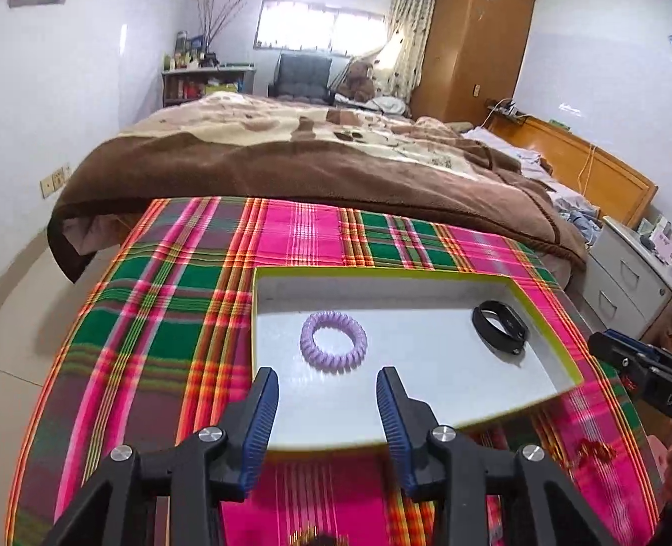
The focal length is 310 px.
The spot at column 305, row 358 further away than the spot at column 562, row 312? Answer in JSON. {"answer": false}
Give the 3D distance separating the spot at column 216, row 315 and the spot at column 257, row 294. (in millimetres) Answer in JSON. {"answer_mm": 39}
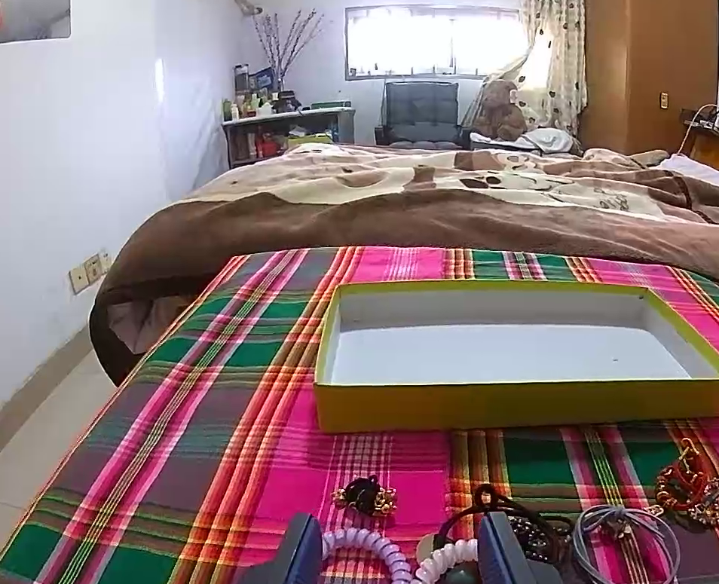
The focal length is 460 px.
The spot at column 9, row 390 further away than the spot at column 459, row 16? Answer in JSON. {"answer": false}
Give the 3D distance separating the spot at column 285, row 308 and the spot at column 222, row 300. (in millimetres) Answer in JSON. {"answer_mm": 66}
